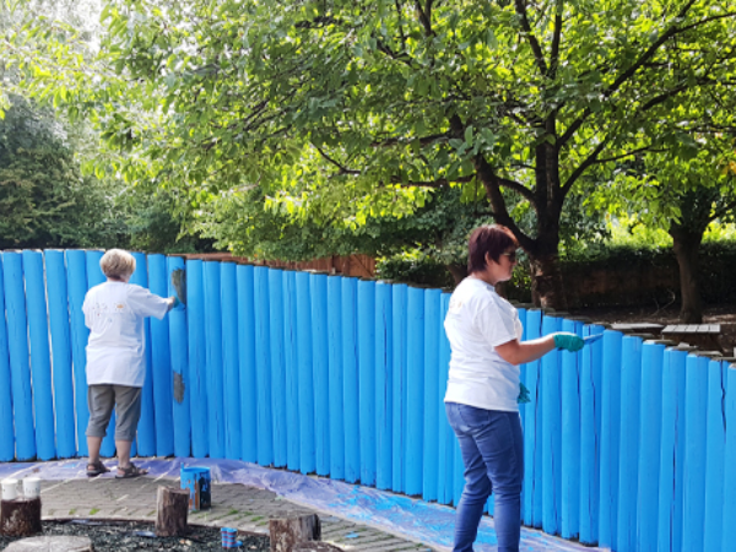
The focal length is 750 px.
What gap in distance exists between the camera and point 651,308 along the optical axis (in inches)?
734

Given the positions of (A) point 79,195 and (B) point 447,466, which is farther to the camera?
(A) point 79,195

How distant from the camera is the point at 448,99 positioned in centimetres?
550

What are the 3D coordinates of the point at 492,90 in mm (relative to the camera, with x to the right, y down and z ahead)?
(1003, -1497, 6042)

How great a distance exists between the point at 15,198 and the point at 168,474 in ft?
59.5

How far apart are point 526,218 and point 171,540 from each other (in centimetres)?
993

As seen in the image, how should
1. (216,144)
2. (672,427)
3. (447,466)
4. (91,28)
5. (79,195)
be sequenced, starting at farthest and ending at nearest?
(79,195), (91,28), (216,144), (447,466), (672,427)

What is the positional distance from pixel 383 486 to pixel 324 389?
76 cm

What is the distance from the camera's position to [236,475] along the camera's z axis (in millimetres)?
5255

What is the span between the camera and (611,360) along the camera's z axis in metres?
3.81

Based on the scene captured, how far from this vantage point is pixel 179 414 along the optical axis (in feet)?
18.3

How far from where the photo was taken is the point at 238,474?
5.28 m

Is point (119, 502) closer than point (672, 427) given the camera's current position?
No

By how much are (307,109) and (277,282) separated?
121 cm

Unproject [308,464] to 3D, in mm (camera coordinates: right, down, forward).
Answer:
(-418, 1323, 5268)

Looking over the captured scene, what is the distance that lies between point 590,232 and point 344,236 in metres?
4.68

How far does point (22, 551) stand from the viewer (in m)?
3.33

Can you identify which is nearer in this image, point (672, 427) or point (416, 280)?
point (672, 427)

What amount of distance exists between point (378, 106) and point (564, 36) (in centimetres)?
255

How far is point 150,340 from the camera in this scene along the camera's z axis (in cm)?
564

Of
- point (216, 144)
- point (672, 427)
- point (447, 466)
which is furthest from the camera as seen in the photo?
point (216, 144)

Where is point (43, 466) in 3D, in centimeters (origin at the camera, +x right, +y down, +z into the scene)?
(-239, 140, 551)

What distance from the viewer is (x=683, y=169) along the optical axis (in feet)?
23.3
